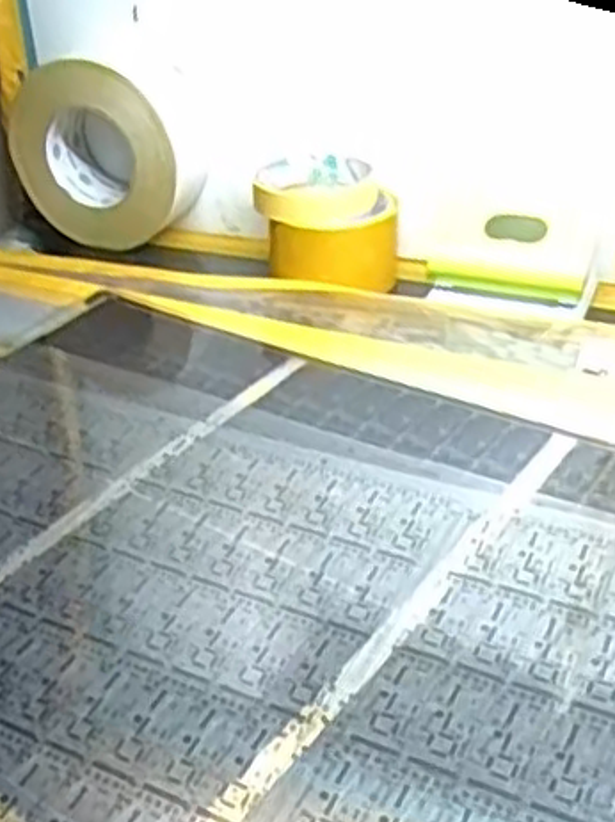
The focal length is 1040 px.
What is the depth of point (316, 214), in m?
0.70
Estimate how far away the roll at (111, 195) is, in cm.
78.4
